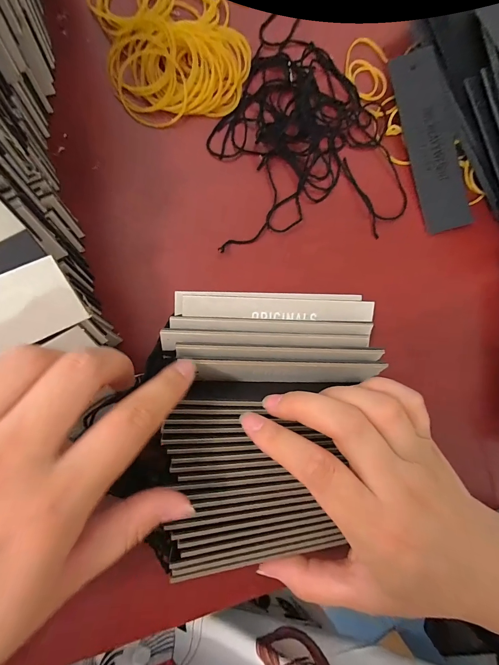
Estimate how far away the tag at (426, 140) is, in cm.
21.7
